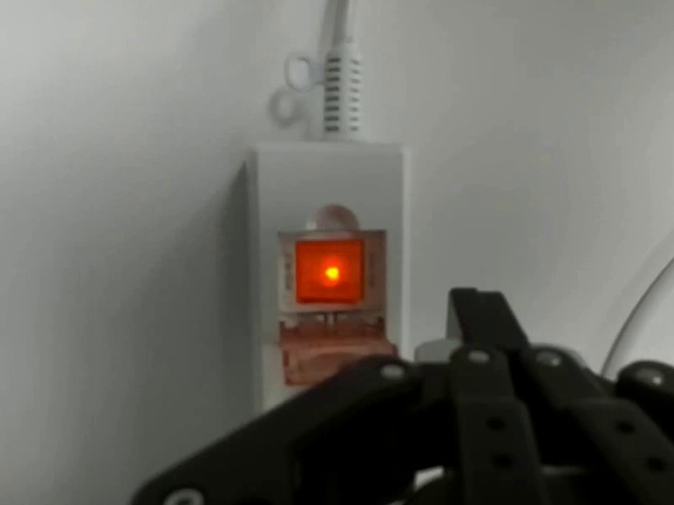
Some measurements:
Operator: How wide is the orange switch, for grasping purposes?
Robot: approximately 0.8 inches
